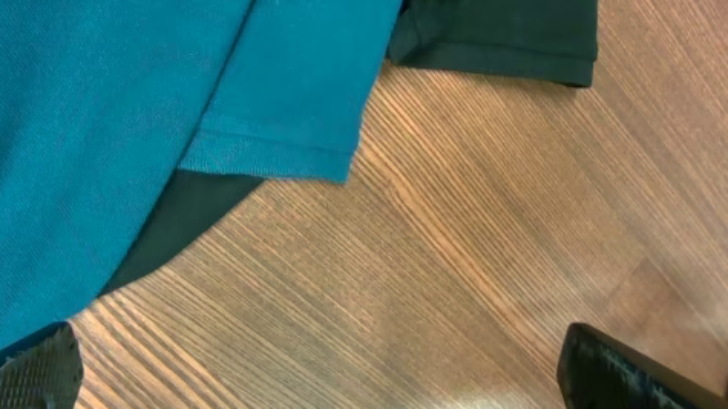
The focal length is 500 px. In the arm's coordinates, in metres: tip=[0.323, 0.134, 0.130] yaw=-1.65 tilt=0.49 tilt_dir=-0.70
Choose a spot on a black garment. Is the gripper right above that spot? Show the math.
Black garment: at (498, 8)
Spot straight below the gripper: (229, 226)
Offset right in the image ≈ 0.135 m
Offset up in the image ≈ 0.109 m
Image right, in the arm's axes = (cos(yaw), sin(yaw)) = (cos(-1.65), sin(-1.65)) = (-0.079, -0.997)
Image up, in the arm's axes = (-sin(yaw), cos(yaw)) = (0.997, -0.079)
Move = offset right × image right + offset up × image up = 0.135 × (-0.079, -0.997) + 0.109 × (0.997, -0.079) = (0.098, -0.143) m
Goal = tip + move = (0.323, 0.134) + (0.098, -0.143) = (0.421, -0.009) m
Length of the move = √(0.098² + (-0.143)²) = 0.173 m
Lined up (within 0.02 m)? 0.173 ≥ 0.02, so no
